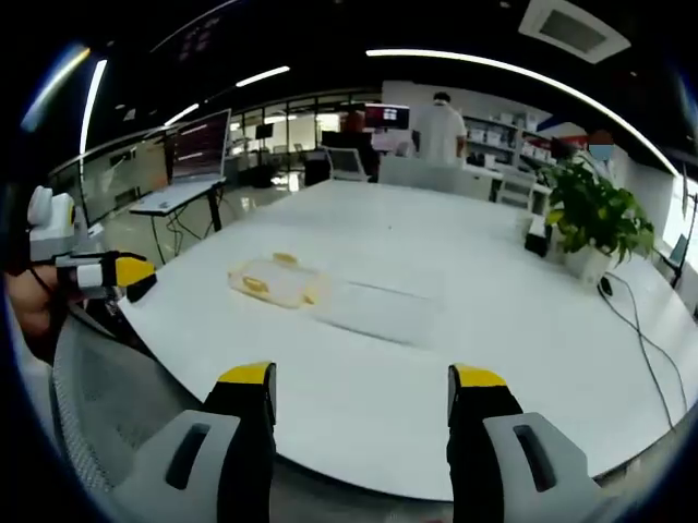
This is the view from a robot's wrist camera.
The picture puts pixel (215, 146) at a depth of 59.2 cm.
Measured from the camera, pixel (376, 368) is 26.5 cm away.
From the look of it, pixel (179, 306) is 33.3 cm from the camera.
